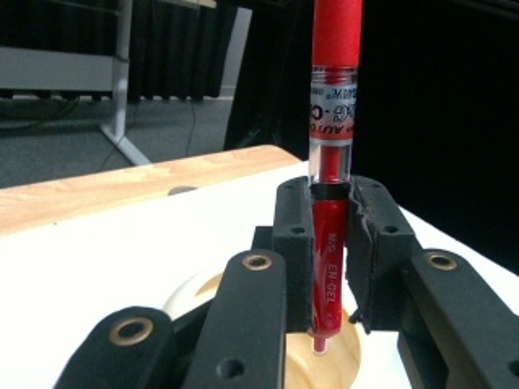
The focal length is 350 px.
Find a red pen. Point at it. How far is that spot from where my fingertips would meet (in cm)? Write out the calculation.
Where the fingertips would meet: at (324, 219), depth ~ 11.4 cm
Red pen: at (331, 103), depth ~ 8.9 cm
Forward = object depth - fingertip depth = 8.9 - 11.4 = -2.5 cm
Right of the fingertips ~ 0.0 cm
Down from the fingertips ~ -3.1 cm
Total distance = sqrt(forward**2 + right**2 + down**2) = sqrt((-2.5)**2 + 0.0**2 + (-3.1)**2) = 4.0 cm
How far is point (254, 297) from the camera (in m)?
0.061
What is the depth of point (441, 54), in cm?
103.4
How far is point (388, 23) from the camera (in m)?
1.116
